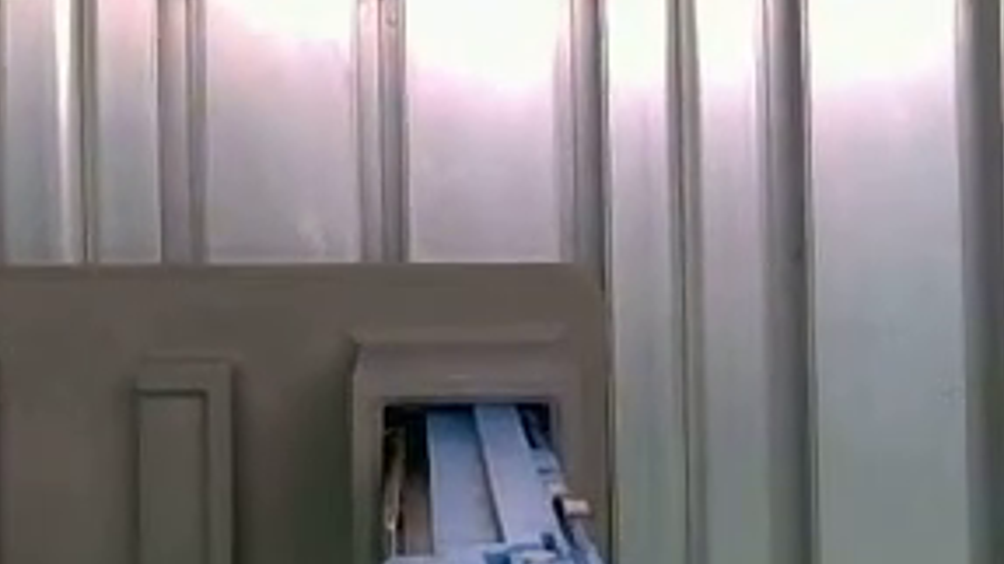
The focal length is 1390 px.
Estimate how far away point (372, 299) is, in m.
0.265
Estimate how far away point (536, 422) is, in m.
0.228
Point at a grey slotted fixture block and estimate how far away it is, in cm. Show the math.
Location: (183, 394)
Edge pixels: (138, 520), (232, 520)
Apparent span = 232 - 138 = 94 px
Actual span ≈ 1.8 cm
Depth = focal length * actual span / apparent span = 1390 * 1.8 / 94 = 26.6 cm
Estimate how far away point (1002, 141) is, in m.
0.274
